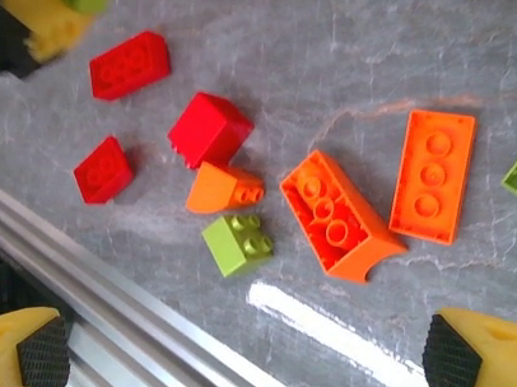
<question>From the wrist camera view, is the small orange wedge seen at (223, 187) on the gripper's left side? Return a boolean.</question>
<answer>true</answer>
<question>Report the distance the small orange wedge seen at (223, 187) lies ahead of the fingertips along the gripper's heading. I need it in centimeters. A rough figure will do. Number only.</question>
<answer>19</answer>
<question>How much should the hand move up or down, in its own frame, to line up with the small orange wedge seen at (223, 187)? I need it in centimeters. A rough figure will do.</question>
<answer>down by 8</answer>
